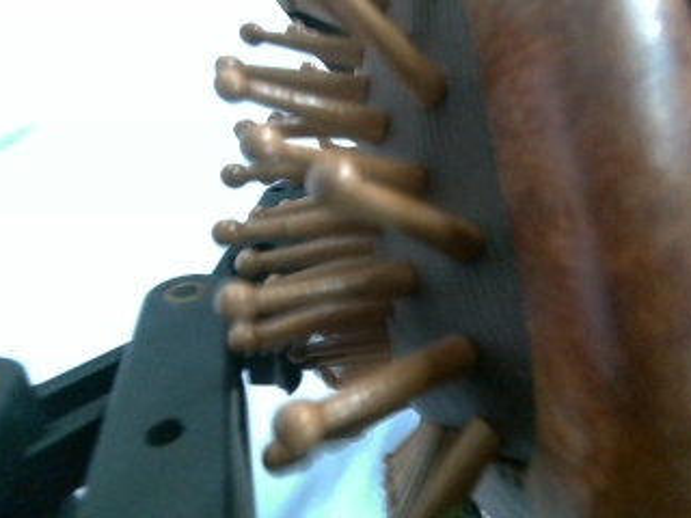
depth of point (247, 298) (cm)	7.7
camera-to-point (329, 83) distance (cm)	8.1
point (46, 361)-point (273, 335) closer to camera	point (273, 335)
point (448, 283) z distance from camera (cm)	6.7
camera-to-point (471, 473) distance (cm)	6.3
distance from camera to point (413, 208) (cm)	6.3
